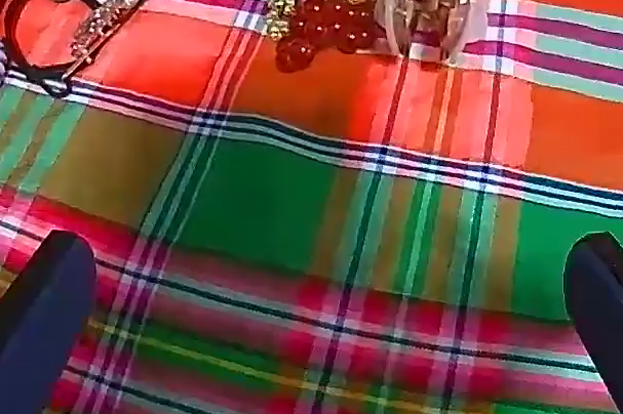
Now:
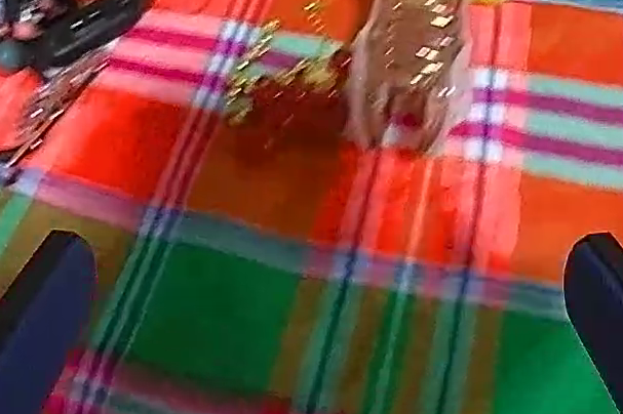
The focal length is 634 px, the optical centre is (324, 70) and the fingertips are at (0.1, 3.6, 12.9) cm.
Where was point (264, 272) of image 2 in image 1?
[303, 163]
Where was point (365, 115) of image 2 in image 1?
[394, 24]
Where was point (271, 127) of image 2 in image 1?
[309, 39]
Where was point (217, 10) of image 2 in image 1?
out of view
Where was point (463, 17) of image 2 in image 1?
out of view
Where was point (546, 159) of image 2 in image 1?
[554, 74]
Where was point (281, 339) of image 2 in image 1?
[319, 224]
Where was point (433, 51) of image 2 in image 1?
out of view
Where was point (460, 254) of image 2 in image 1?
[479, 151]
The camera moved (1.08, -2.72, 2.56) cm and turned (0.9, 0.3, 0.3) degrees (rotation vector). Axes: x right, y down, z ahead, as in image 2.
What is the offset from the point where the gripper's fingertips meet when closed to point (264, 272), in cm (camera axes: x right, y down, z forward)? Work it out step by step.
Match in image 1: (303, 163)
Lens distortion: small
Corrected for the turn = (303, 163) rotated by (-0.9, -0.3, -0.3) degrees = (300, 173)
Shift in y = 173 − 272 = -99 px
Pixels from centre = 173 − 70 = 103 px
Depth = (focal length × move down − pixels from centre × move ahead) ÷ shift = (634 × (-2.72) − 103 × 2.56) ÷ (-99) = (-1724.48 − 263.68) ÷ (-99) = -1988.16 ÷ (-99) = 20.1 cm
Right of the camera ≈ -2.0 cm
Down from the camera ≈ 6.6 cm
Offset = (right, down, depth) − fingertips = (-2.0, 6.6, 20.1) − (0.1, 3.6, 12.9) = (-2.1, 3.0, 7.2) cm
Between the fingers? no
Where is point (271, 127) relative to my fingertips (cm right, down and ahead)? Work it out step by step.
Match in image 1: (309, 39)
Lens distortion: small
Corrected for the turn = (309, 39) rotated by (-0.9, -0.3, -0.3) degrees = (306, 49)
Shift in y = 49 − 127 = -78 px
Pixels from centre = 49 − 70 = -21 px
Depth = (focal length × move down − pixels from centre × move ahead) ÷ shift = (634 × (-2.72) − (-21) × 2.56) ÷ (-78) = (-1724.48 − (-53.76)) ÷ (-78) = -1670.72 ÷ (-78) = 21.4 cm
Right of the camera = (x − centre x) × depth ÷ focal length = (271 − 324) × 21.4 ÷ 634 = -1.8 cm
Down from the camera = (y − centre y) × depth ÷ focal length = (127 − 70) × 21.4 ÷ 634 = 1.9 cm
Offset = (right, down, depth) − fingertips = (-1.8, 1.9, 21.4) − (0.1, 3.6, 12.9) = (-1.9, -1.7, 8.5) cm
Between the fingers? no
